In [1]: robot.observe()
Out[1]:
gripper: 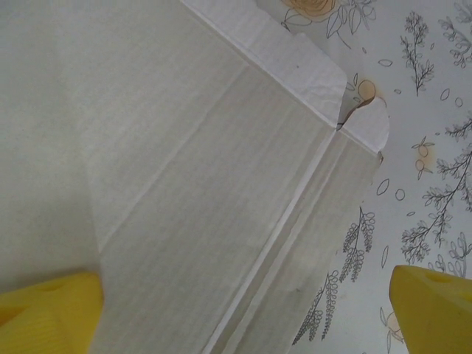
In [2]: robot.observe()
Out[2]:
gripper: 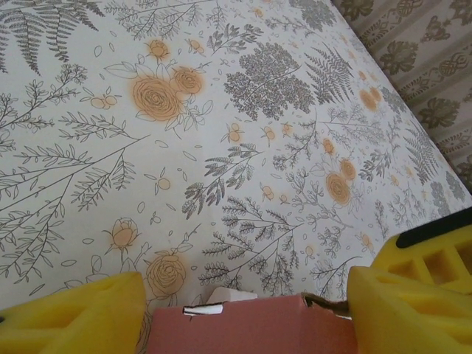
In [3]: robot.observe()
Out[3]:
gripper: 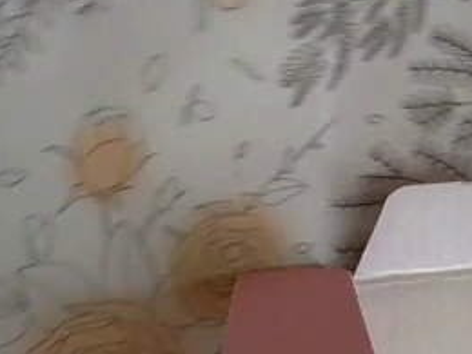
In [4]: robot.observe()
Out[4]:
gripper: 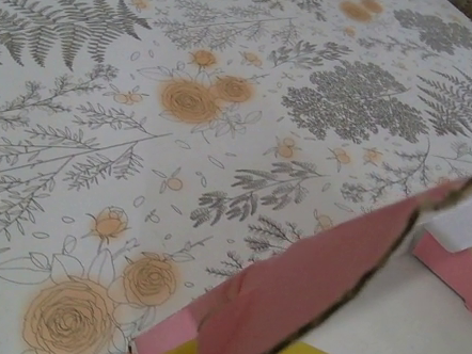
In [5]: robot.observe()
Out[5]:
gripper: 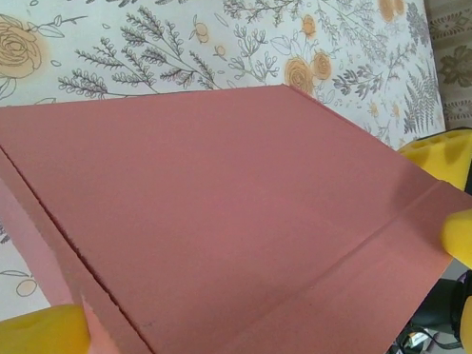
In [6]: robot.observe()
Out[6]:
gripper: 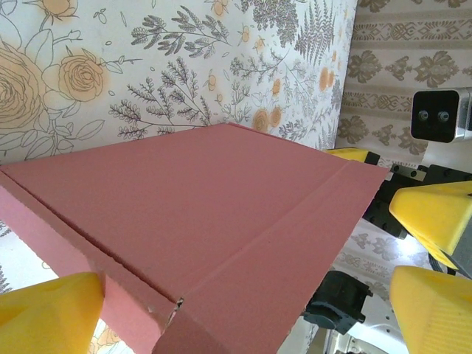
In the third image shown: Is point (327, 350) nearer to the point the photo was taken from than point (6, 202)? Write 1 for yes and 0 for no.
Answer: 1
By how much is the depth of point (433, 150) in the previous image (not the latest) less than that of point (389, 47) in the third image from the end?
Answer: 22.5 cm
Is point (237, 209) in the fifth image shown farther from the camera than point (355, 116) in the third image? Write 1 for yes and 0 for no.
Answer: 0
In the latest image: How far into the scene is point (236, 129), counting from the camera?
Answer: 27.2 cm
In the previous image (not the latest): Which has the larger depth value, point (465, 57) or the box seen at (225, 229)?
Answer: point (465, 57)
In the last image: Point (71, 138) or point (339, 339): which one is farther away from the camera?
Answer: point (339, 339)
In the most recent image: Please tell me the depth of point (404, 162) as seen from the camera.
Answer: 63.4 cm
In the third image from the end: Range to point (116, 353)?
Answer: 18.2 cm
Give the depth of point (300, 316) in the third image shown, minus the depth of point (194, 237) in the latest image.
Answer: 2.5 cm
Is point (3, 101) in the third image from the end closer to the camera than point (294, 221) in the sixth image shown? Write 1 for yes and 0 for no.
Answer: 0
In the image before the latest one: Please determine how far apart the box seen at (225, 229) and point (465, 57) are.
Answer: 62.3 cm
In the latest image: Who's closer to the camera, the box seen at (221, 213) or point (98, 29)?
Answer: the box seen at (221, 213)
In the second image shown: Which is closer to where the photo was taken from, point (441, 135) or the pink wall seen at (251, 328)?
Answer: the pink wall seen at (251, 328)
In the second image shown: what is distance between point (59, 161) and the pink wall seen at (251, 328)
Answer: 16.0 cm
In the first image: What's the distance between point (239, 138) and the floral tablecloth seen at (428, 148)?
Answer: 11.1 cm
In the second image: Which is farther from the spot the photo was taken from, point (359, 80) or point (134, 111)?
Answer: point (359, 80)
